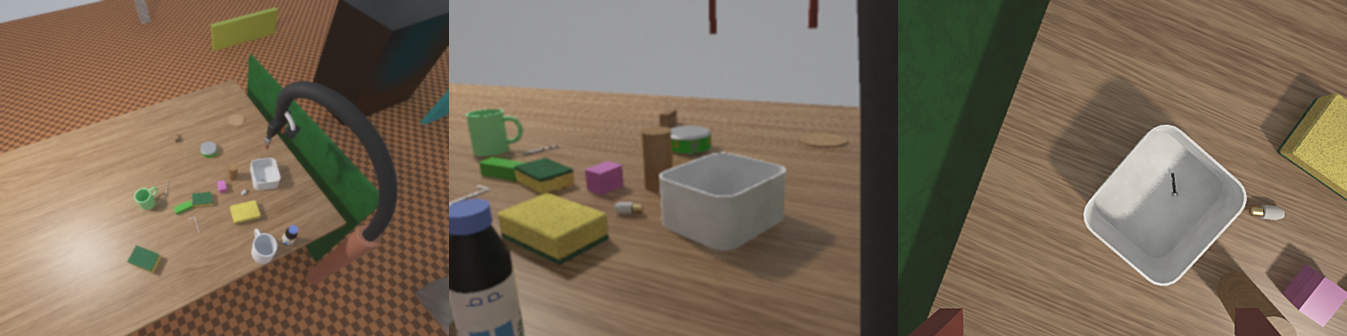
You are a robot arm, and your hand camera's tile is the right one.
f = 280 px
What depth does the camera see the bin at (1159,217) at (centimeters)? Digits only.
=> 32.6
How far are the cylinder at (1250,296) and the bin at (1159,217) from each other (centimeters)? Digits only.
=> 11.9
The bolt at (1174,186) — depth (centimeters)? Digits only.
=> 31.8
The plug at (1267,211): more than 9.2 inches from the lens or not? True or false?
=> True.
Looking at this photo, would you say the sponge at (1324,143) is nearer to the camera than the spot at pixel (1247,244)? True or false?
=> True.
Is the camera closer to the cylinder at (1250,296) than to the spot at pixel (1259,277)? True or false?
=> True.
